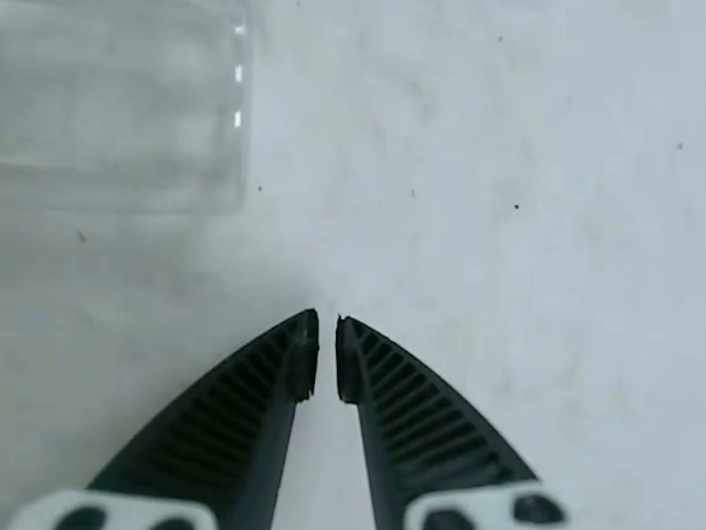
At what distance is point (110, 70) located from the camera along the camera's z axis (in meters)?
0.132

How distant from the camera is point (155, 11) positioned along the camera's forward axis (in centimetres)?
13.5

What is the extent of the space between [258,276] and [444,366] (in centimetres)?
5.5

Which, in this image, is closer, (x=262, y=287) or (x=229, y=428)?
(x=229, y=428)

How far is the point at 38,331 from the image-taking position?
0.129 m

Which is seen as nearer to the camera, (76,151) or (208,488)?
(208,488)

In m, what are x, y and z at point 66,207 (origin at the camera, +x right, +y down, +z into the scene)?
(-0.067, -0.013, 0.131)

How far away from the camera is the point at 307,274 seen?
14.2 cm

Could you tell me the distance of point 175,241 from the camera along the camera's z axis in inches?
5.37

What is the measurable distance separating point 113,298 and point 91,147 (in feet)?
0.117

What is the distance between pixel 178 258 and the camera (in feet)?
0.448

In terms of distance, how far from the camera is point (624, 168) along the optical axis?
0.158m

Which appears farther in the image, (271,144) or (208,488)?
(271,144)

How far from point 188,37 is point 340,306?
7.6 cm

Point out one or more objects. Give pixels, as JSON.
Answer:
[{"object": "clear bare bottle", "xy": [92, 101]}]

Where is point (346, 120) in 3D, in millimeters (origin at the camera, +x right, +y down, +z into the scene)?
(-2, -38, 145)

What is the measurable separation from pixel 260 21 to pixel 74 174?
0.059m

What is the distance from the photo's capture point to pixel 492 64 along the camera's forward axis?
0.151 meters
